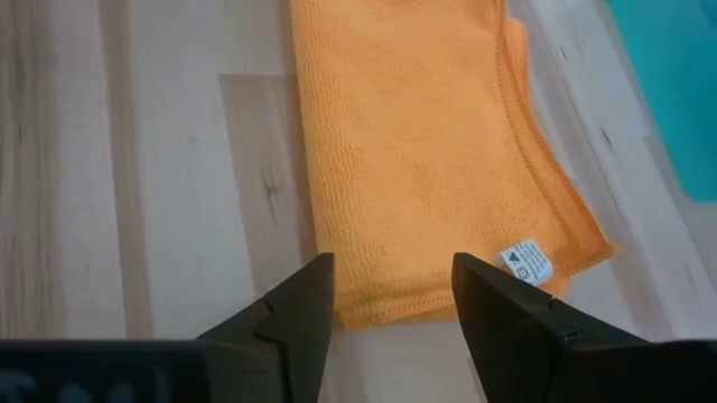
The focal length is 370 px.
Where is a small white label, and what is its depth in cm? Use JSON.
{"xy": [525, 263], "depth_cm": 17.2}
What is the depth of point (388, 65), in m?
0.189
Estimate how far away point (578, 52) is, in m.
0.303
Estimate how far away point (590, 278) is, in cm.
22.0
